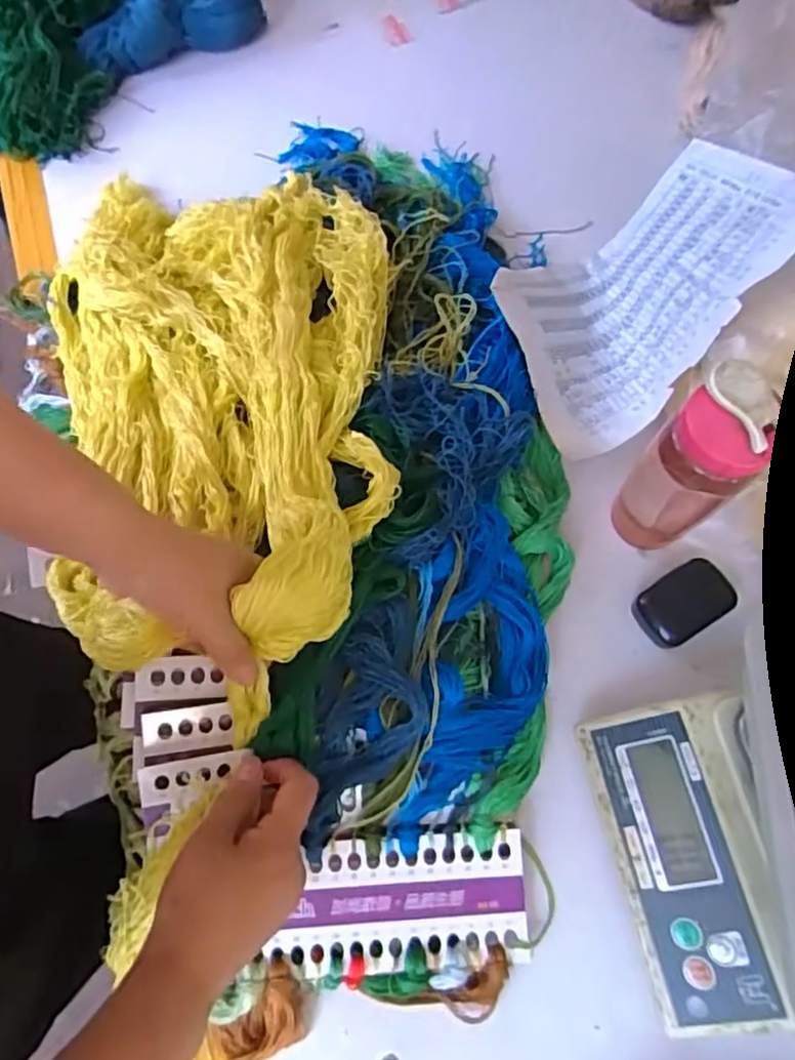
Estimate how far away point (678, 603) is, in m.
0.530
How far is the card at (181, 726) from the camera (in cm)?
45.6
